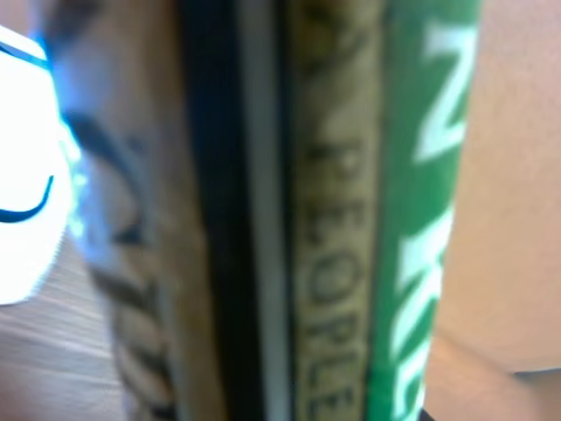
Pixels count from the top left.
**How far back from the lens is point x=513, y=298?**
43.7 centimeters

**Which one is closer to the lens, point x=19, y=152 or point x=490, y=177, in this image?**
Point x=19, y=152

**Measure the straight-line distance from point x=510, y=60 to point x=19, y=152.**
28.4 centimeters

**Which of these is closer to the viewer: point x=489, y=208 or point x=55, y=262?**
Point x=55, y=262

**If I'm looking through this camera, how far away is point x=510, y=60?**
23.3 centimeters

